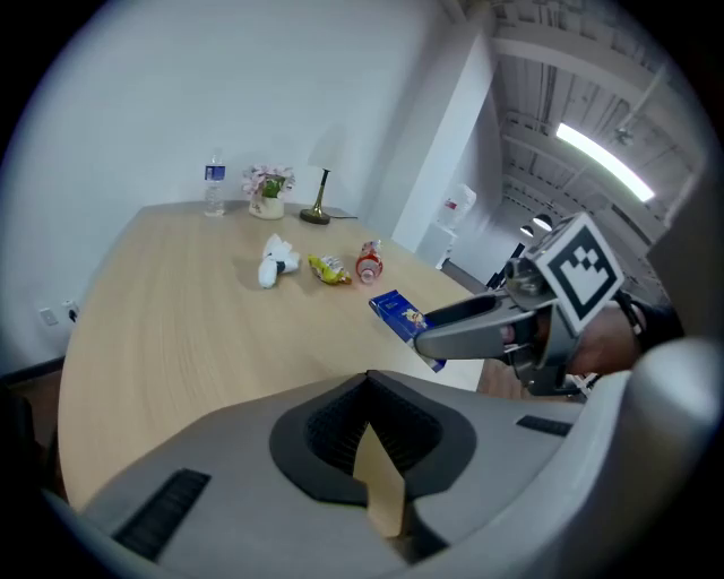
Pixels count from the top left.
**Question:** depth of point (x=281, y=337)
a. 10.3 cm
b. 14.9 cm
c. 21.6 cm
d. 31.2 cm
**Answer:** c.

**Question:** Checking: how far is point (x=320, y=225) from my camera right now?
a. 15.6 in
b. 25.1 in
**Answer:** b.

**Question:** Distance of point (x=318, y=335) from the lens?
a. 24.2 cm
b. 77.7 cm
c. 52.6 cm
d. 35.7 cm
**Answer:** a.

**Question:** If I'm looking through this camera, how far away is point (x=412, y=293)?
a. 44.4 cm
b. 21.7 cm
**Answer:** a.

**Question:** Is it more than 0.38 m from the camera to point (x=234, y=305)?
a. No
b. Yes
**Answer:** a.

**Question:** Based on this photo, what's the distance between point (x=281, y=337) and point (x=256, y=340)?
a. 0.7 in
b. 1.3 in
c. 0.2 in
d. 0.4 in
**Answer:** b.

